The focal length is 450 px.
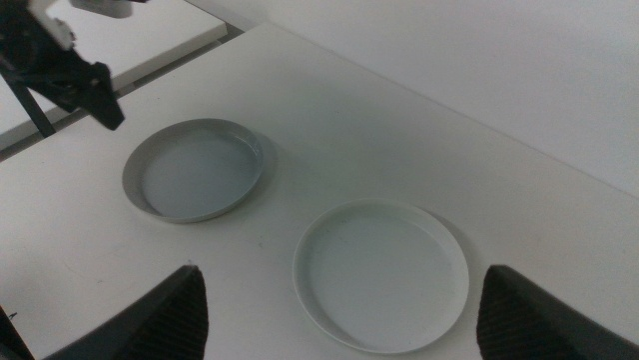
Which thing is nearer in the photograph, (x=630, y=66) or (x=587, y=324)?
(x=587, y=324)

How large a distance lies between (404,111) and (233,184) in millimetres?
292

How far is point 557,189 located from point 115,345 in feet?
2.000

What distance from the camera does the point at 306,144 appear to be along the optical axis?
64.9 centimetres

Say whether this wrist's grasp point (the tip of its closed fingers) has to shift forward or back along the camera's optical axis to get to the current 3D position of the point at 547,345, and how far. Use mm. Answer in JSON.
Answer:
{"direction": "back", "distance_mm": 32}

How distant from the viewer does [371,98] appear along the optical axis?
2.380 feet

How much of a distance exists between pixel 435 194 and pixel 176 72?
488 millimetres

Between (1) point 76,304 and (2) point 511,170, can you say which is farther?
(2) point 511,170

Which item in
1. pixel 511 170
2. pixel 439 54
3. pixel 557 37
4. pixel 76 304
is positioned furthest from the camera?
pixel 439 54

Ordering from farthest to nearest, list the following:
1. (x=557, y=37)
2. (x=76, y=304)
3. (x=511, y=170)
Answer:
(x=511, y=170) → (x=557, y=37) → (x=76, y=304)

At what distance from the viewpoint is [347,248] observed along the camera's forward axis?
0.521 meters

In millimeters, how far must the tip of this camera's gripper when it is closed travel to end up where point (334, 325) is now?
356

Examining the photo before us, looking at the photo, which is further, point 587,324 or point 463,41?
point 463,41

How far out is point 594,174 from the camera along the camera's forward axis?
58.7 centimetres

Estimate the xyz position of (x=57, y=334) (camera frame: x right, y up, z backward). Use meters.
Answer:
(-0.259, -0.154, -0.459)

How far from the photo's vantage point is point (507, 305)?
4.05 inches

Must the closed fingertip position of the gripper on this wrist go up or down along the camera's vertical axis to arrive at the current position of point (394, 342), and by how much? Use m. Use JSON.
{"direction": "down", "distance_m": 0.124}

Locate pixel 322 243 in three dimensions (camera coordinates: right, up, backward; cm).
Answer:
(1.2, -7.1, -52.5)

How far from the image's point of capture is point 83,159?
635 millimetres

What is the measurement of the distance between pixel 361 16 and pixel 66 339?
592 mm

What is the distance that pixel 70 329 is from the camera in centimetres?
46.3

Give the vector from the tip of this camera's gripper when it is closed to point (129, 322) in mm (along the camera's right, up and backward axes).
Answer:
(-43, 5, 32)

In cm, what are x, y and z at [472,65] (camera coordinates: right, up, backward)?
(22.1, 16.1, -62.5)

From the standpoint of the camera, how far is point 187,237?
53.8cm

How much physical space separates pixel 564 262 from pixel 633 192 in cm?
15.3

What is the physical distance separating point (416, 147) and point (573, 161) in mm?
202

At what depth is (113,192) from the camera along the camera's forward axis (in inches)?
23.28
